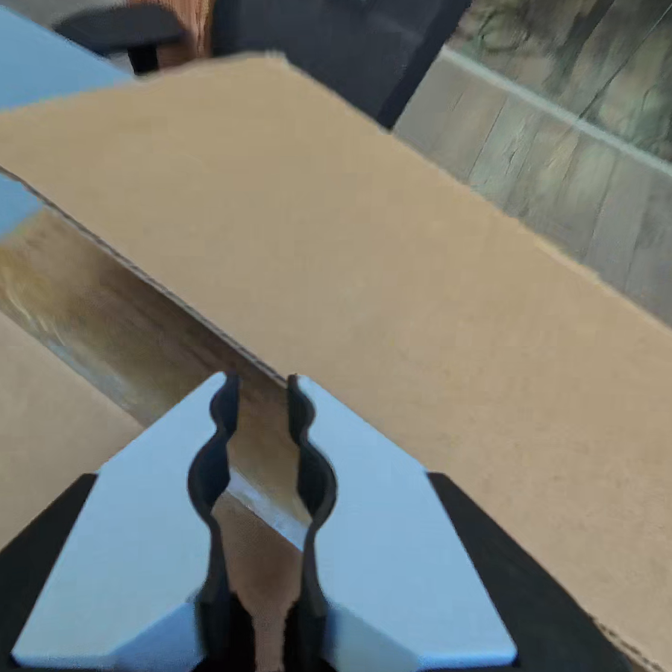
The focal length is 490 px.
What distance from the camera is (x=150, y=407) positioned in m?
0.214

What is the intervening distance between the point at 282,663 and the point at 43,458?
0.098m

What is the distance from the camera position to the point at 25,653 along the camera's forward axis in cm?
5.1

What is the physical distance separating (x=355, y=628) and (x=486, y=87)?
8.248ft

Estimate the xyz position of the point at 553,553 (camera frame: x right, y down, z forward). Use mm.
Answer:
(73, 76, 166)

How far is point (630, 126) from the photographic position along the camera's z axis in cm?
239.1

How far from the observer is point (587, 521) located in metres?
0.184

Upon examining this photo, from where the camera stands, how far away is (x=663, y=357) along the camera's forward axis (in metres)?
0.297

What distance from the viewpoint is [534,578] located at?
73 mm

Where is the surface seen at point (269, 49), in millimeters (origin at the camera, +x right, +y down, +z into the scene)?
(-131, -484, 963)

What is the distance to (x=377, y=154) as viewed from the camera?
1.055 ft

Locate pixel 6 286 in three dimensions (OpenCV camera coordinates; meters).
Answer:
(-0.163, -0.023, 0.228)

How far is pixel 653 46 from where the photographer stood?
271.0cm

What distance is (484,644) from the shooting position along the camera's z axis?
0.061 meters
